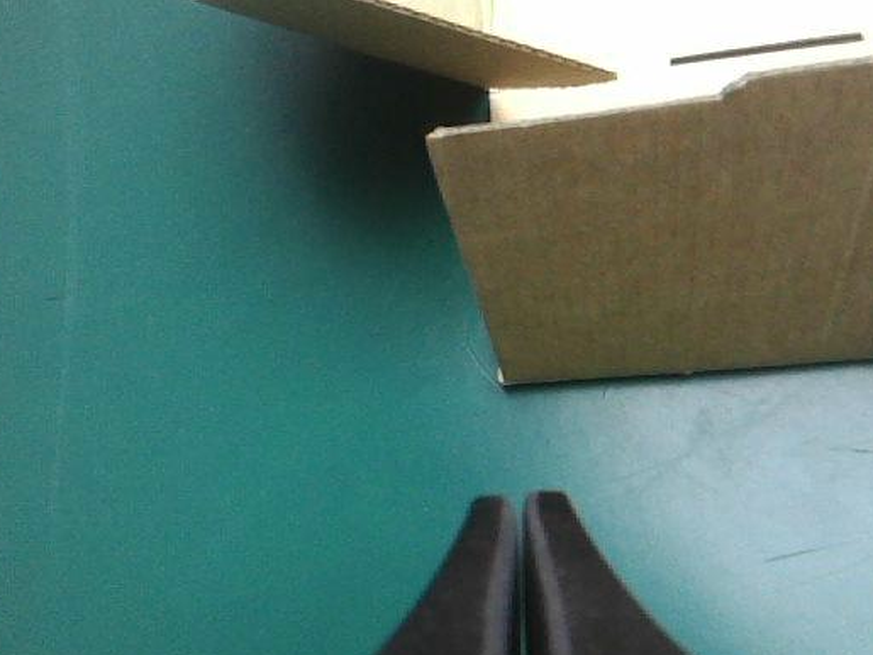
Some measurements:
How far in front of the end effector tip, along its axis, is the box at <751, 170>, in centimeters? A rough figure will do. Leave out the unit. 7
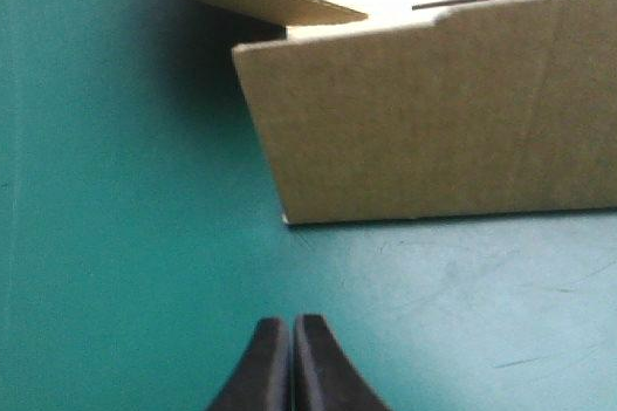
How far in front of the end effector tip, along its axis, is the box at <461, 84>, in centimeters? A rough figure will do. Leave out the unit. 7
